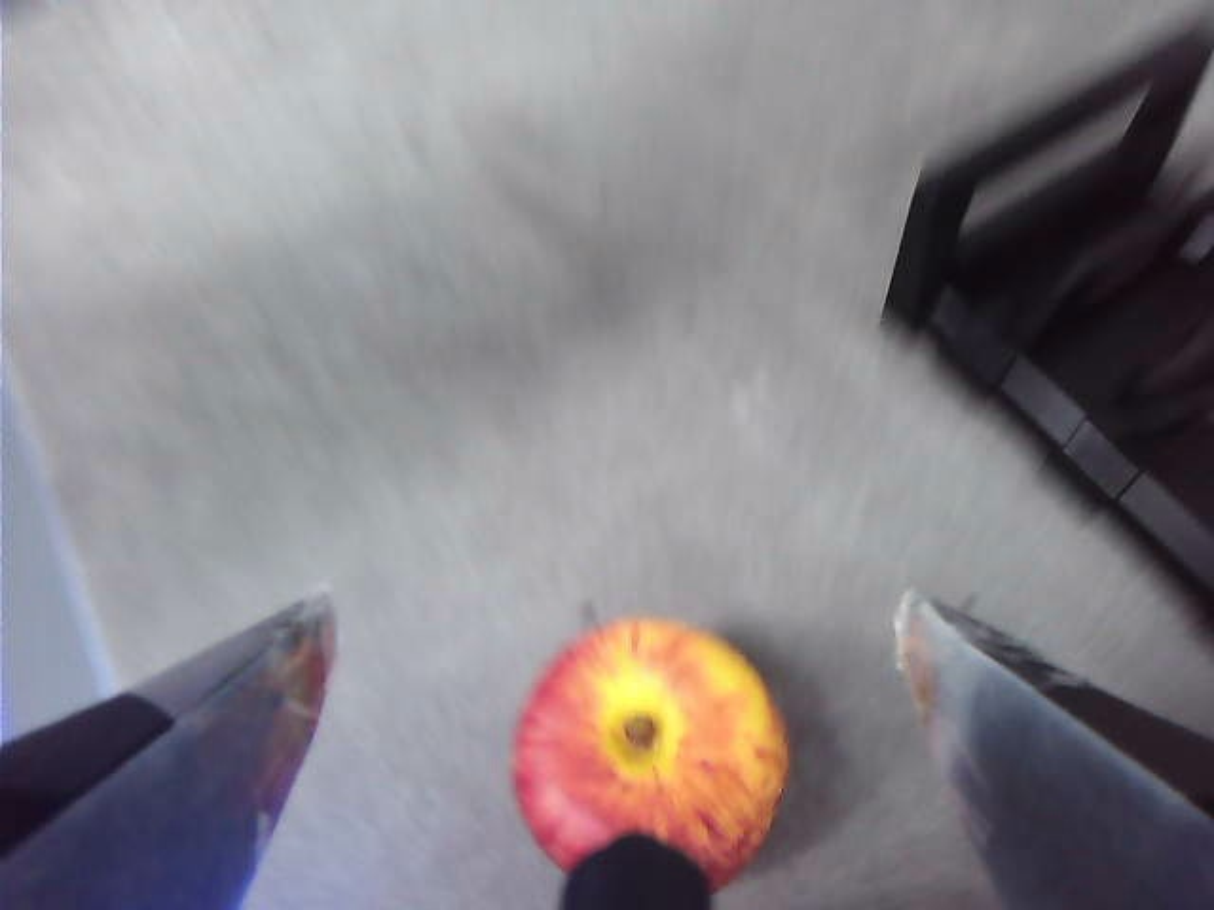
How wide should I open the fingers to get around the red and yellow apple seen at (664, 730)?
The red and yellow apple seen at (664, 730) is roughly 6.8cm across.

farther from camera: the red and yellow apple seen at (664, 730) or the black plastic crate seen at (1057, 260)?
Between the black plastic crate seen at (1057, 260) and the red and yellow apple seen at (664, 730), the one that lies farther from the camera is the black plastic crate.

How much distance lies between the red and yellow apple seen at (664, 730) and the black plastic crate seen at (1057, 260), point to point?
The 3D distance between the red and yellow apple seen at (664, 730) and the black plastic crate seen at (1057, 260) comes to 20.5cm.

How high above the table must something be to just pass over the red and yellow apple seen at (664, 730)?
The top of the red and yellow apple seen at (664, 730) is 6.3cm above the table.

